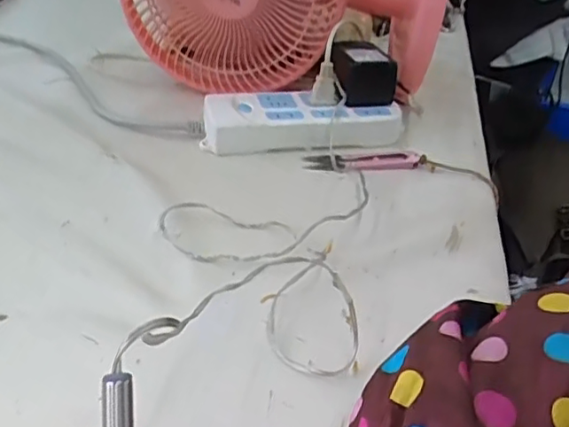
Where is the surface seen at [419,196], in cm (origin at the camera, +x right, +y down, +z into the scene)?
(11.3, -1.4, 50.5)

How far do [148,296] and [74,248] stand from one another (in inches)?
2.91

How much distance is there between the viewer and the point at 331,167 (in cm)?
53.0

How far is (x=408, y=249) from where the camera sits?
430mm

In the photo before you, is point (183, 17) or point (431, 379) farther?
point (183, 17)

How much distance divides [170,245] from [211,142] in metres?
0.151

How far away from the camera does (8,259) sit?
40.0 cm

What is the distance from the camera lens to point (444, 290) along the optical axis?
0.401m

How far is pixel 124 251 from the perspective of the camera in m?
0.410

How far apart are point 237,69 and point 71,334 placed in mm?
358

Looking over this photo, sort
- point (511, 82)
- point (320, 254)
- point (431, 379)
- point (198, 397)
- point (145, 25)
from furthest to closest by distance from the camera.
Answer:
point (511, 82) > point (145, 25) > point (320, 254) > point (198, 397) > point (431, 379)

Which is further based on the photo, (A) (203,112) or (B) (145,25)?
(B) (145,25)

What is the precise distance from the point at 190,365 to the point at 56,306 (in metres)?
0.099

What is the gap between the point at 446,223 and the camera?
0.466 m

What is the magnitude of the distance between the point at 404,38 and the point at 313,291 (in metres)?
0.533

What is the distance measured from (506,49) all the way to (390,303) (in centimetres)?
102.6

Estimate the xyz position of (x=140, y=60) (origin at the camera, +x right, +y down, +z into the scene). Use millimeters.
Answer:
(-159, -168, 667)

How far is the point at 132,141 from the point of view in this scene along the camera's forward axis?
21.31 inches

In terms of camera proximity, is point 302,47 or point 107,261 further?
point 302,47

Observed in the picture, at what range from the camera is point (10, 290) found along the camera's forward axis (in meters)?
0.372

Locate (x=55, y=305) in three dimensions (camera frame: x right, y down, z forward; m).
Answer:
(-0.138, 0.055, 0.364)

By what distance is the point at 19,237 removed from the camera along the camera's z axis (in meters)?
0.418

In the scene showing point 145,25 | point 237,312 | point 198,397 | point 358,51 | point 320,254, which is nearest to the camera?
point 198,397
